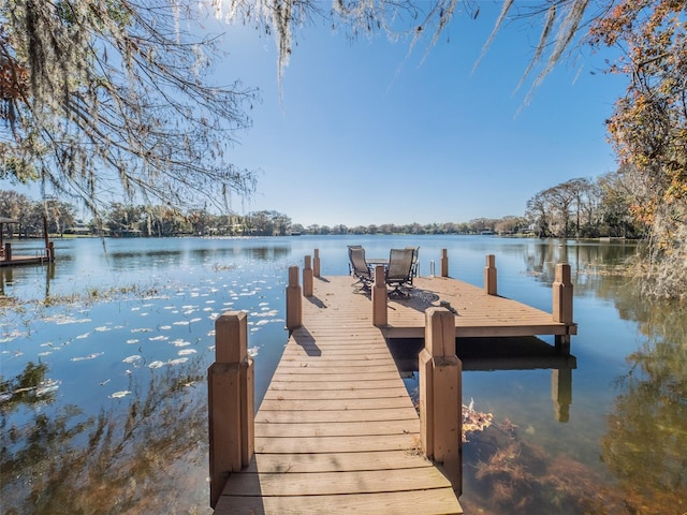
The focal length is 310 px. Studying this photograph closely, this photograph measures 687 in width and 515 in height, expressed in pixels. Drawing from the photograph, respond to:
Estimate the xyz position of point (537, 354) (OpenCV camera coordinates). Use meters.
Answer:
(3.15, 1.58, 5.04)

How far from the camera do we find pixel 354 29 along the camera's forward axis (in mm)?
2123

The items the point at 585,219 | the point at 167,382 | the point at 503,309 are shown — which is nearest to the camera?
the point at 167,382

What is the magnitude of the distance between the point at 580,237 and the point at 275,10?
5135 cm

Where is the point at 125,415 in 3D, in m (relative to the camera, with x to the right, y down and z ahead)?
(-2.30, 1.67, 3.27)

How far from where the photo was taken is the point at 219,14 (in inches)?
80.3

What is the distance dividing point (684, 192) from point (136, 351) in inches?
319

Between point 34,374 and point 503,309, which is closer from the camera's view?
point 34,374

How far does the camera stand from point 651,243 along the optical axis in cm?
600

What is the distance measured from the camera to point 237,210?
113 inches

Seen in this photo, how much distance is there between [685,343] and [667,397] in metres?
2.58

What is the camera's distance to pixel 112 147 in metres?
2.69

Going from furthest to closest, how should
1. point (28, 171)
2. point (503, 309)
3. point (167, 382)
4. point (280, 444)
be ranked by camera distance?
1. point (503, 309)
2. point (167, 382)
3. point (28, 171)
4. point (280, 444)

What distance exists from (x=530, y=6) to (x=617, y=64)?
3.80m

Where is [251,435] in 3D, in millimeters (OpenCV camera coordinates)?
(-568, 1100, 1923)

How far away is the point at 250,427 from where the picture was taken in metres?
1.88

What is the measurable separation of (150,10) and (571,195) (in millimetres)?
46785

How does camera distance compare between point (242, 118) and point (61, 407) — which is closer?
point (242, 118)

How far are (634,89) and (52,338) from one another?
32.3 feet

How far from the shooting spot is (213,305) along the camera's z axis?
800 cm

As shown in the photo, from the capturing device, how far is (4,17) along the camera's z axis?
79.5 inches

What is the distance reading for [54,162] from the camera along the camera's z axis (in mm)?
2475

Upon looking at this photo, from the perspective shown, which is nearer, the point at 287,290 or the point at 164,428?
the point at 164,428
